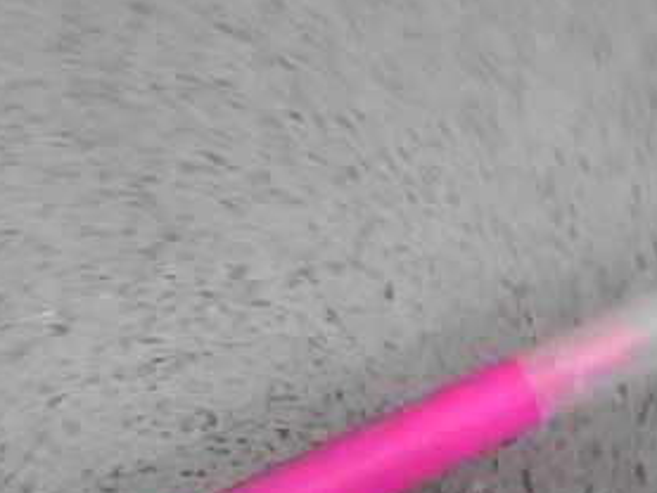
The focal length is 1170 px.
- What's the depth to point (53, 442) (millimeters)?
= 245
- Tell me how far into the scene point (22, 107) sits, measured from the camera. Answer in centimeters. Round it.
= 28
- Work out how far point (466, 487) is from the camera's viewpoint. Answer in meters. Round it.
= 0.23
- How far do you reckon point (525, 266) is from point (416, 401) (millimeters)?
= 43
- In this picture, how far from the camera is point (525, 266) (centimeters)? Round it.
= 25
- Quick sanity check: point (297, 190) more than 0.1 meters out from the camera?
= Yes
